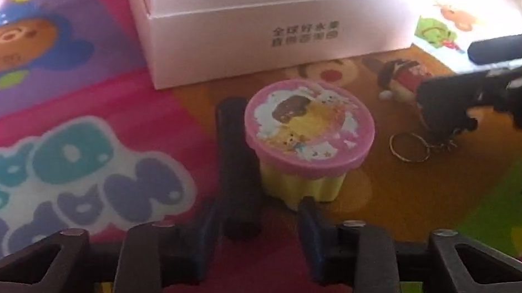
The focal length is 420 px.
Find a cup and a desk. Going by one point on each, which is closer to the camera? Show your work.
Cup: pixel (307, 149), depth ≈ 15.6 cm
Desk: pixel (33, 83), depth ≈ 25.0 cm
Comparison: 15.6 < 25.0
Closer: cup
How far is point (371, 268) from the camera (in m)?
0.079
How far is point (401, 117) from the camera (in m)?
0.244
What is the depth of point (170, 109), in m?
0.238
